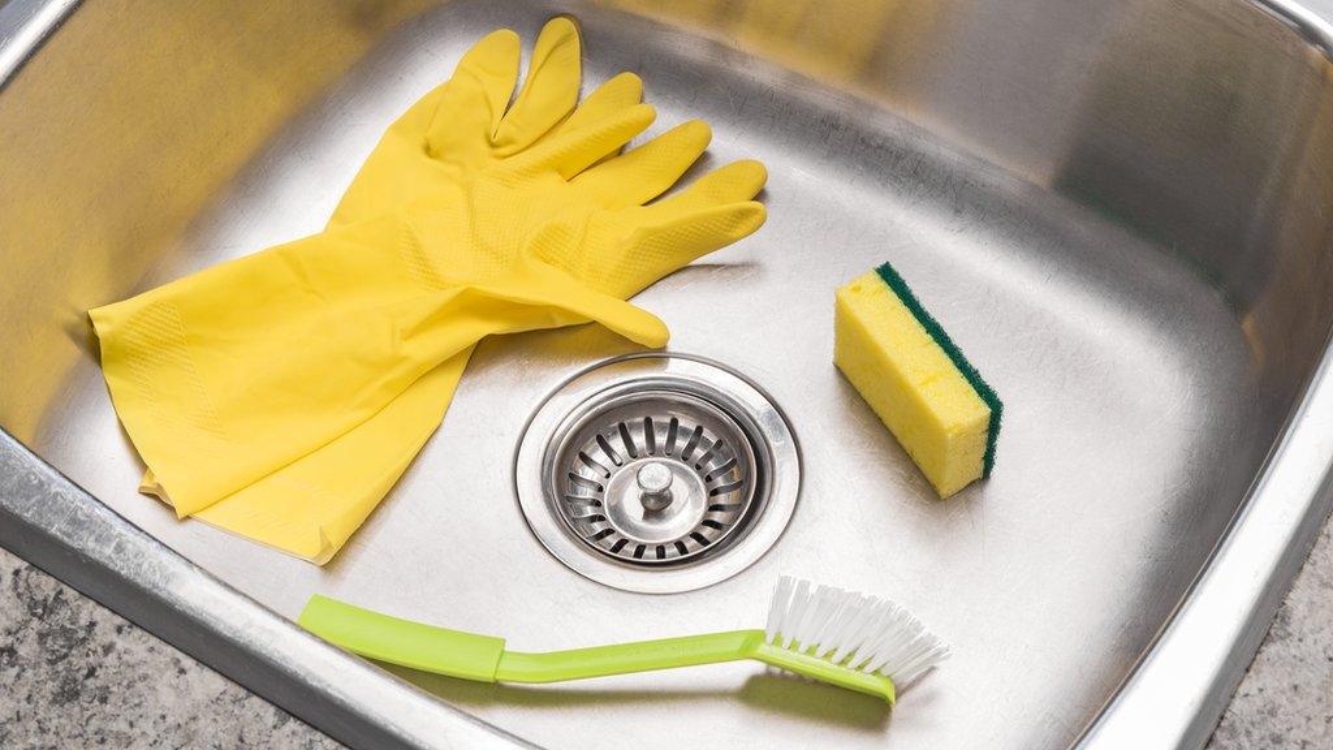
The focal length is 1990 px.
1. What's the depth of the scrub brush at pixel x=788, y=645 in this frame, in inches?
28.9 inches
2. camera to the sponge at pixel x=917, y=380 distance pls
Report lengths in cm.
75.5 centimetres
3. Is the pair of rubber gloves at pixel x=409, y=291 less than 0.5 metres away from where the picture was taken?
no
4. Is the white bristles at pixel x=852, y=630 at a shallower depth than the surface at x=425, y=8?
yes
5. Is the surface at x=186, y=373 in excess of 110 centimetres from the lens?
no
